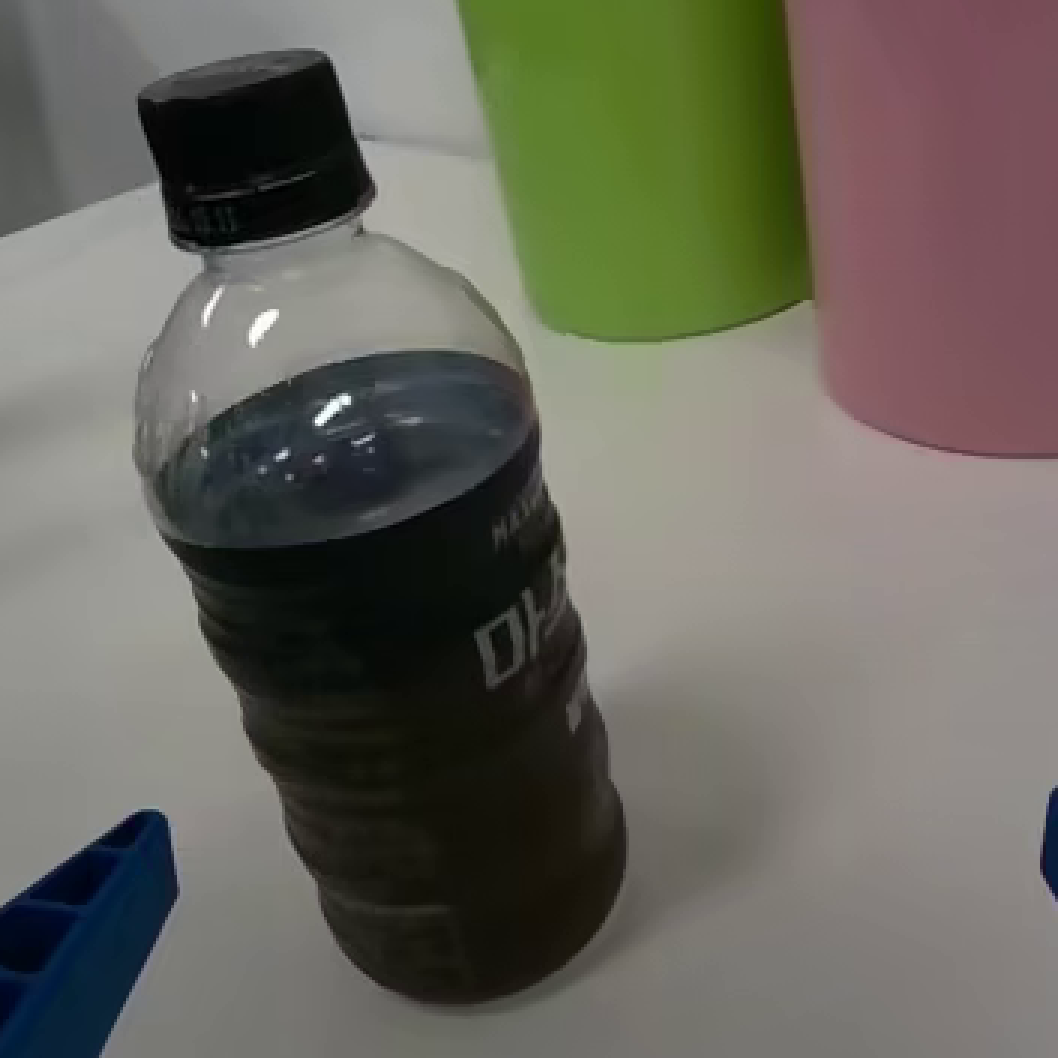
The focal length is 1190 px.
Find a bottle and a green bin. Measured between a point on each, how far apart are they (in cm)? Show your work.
Bottle: at (394, 567), depth ≈ 18.4 cm
Green bin: at (630, 28), depth ≈ 44.4 cm
Offset across the image ≈ 19.4 cm
Depth offset = 44.4 − 18.4 = 26.0 cm
Total distance = √(offset across the image² + depth offset²) = √(19.4² + 26.0²) = 32.4 cm
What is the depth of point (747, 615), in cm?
34.3
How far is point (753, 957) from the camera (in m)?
0.246
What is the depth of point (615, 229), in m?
0.492
